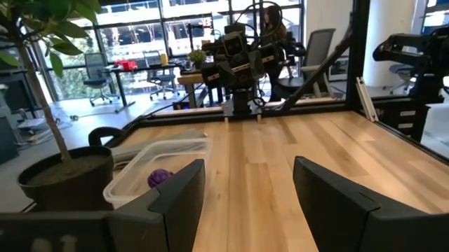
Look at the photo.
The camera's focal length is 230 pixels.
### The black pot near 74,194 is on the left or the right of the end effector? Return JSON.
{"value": "left"}

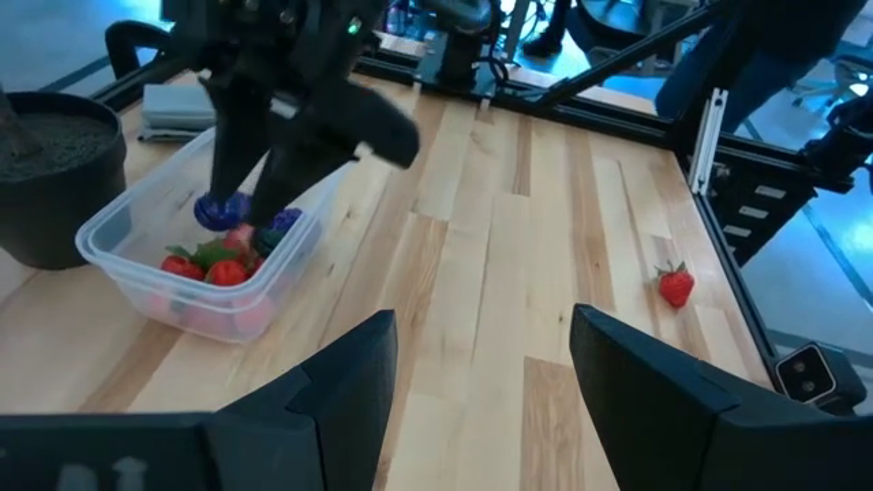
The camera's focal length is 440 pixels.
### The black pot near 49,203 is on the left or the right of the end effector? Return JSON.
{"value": "left"}

